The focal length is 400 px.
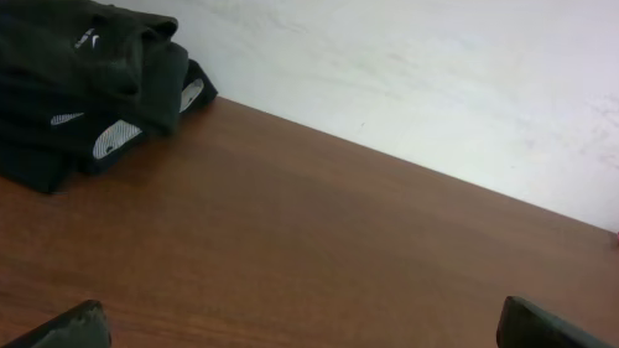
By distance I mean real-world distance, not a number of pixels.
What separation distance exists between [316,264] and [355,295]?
0.045 m

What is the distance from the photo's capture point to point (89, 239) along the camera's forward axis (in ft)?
0.987

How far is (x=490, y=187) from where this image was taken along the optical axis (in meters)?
0.685

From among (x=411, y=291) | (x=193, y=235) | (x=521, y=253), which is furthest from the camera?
(x=521, y=253)

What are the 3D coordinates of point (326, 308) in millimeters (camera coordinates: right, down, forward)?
(14, 111, 330)

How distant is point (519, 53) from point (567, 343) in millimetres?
598

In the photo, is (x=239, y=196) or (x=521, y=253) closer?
(x=239, y=196)

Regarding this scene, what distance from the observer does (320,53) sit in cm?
57.5

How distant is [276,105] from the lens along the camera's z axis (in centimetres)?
61.4

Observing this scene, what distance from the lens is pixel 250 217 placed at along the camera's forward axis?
1.293 ft

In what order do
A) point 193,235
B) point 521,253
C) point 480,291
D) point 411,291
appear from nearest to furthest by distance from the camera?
point 193,235, point 411,291, point 480,291, point 521,253

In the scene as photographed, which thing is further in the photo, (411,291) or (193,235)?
(411,291)

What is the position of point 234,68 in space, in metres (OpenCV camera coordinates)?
(-0.109, -0.153, 0.586)

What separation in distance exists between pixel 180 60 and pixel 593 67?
1.886 ft

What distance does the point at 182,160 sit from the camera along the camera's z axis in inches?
17.07

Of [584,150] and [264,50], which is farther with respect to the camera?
[584,150]

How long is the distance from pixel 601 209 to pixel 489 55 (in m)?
0.373

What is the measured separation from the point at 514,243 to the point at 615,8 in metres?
0.347

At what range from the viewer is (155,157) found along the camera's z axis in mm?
420

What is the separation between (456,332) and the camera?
36.1cm

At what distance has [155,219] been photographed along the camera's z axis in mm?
344

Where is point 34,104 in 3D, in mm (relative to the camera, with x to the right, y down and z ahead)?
(-220, -55, 316)

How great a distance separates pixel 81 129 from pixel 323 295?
9.53 inches
